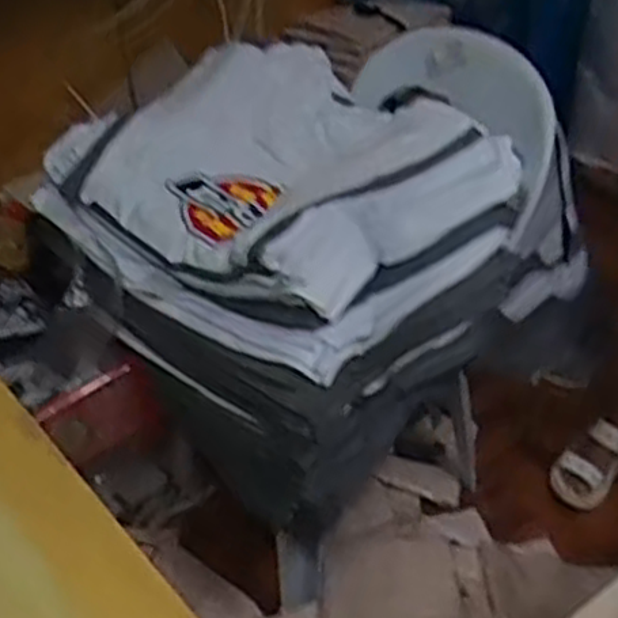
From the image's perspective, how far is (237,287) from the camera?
109.0 centimetres

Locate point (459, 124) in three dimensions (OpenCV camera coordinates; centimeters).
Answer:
(18.6, -22.7, 114.8)

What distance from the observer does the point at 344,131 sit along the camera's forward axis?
4.085 feet

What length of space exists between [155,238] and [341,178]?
0.255m

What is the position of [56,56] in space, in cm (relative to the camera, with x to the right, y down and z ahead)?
(-40.3, -40.1, 148.3)

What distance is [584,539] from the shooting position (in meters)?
1.673

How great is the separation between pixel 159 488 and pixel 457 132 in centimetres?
90.2

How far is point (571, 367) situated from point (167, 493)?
2.938 feet

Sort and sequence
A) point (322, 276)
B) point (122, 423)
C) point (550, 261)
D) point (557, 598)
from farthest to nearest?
point (550, 261) > point (557, 598) > point (122, 423) > point (322, 276)

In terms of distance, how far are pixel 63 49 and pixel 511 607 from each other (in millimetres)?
1129

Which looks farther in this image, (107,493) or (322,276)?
(107,493)

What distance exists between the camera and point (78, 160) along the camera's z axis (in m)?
1.233

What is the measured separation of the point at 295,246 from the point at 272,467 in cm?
28.9

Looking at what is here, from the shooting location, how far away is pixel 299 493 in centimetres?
114.1

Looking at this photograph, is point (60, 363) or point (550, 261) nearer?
point (60, 363)

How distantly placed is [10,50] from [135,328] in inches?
22.49

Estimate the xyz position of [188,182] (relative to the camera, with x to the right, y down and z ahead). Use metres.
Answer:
(-0.160, -0.166, 1.221)

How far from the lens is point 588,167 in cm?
243.0

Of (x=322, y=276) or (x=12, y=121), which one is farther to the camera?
(x=12, y=121)

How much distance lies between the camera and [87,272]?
4.151 feet

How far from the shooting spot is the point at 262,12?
1750mm

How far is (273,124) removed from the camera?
127.4 cm

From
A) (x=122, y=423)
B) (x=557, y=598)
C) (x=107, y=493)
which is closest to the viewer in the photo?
(x=122, y=423)
